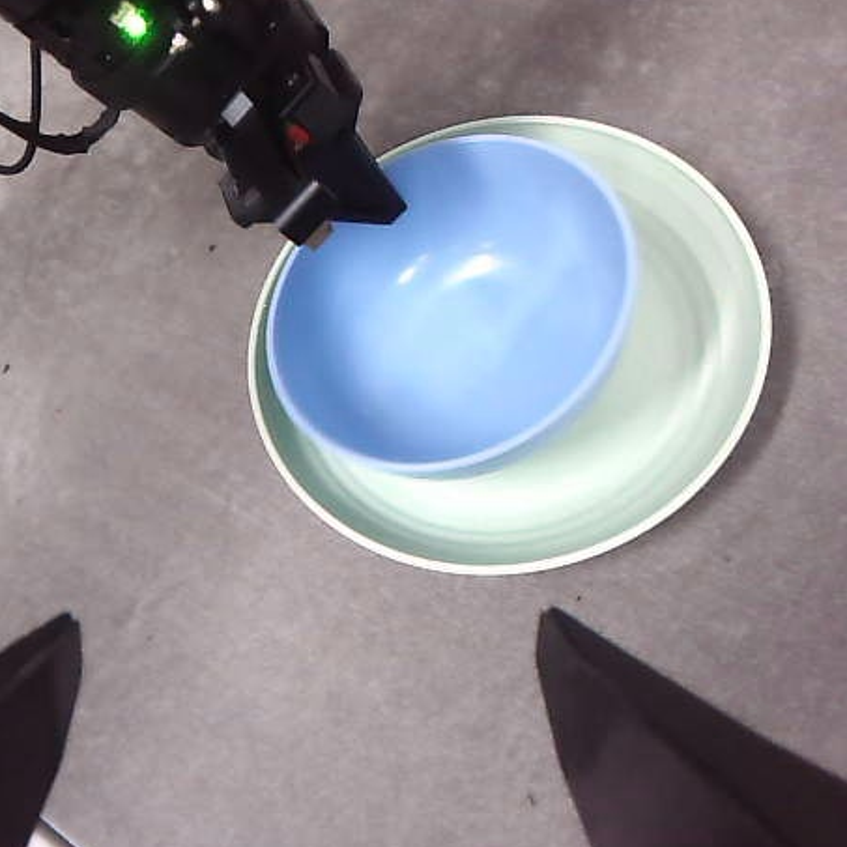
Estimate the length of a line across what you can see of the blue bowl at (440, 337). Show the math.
Actual size: about 14.3 cm
Edges: (320, 442), (597, 176)
Size in pixels = sqrt((597 - 320)^2 + (442 - 176)^2) = 384 px
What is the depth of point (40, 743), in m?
0.107
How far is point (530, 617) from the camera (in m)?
0.315
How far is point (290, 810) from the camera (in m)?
0.314
